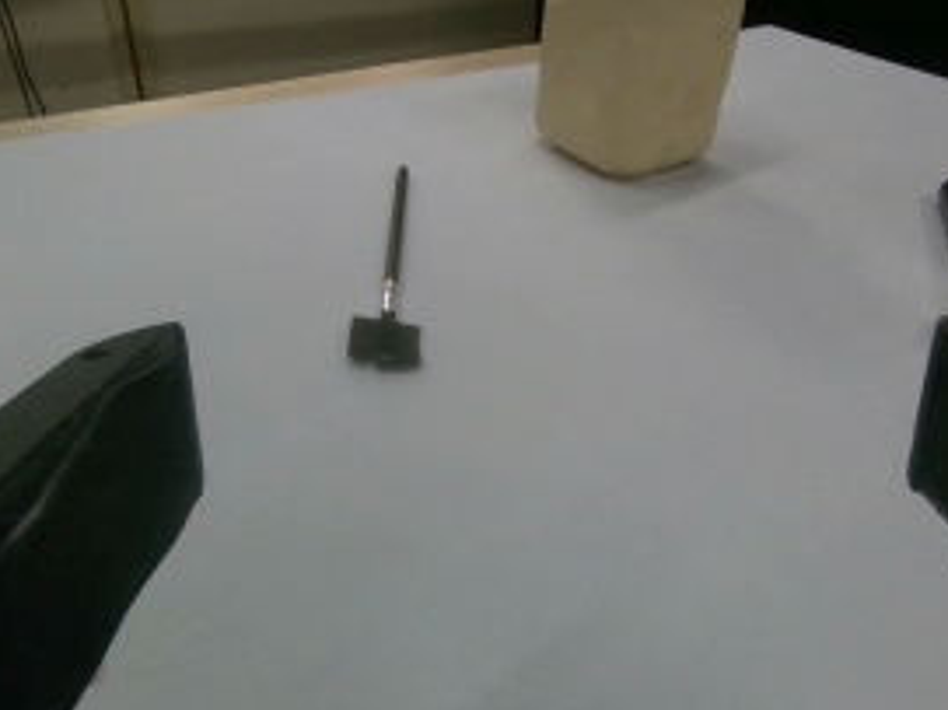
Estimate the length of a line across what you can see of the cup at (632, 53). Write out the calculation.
Real size ≈ 9.9 cm
Endpoints: (542, 35), (730, 73)
Size in the image = √((730 - 542)² + (73 - 35)²) = 192 px
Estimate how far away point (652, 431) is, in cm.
24.4
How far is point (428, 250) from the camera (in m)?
0.331
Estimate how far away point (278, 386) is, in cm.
25.2
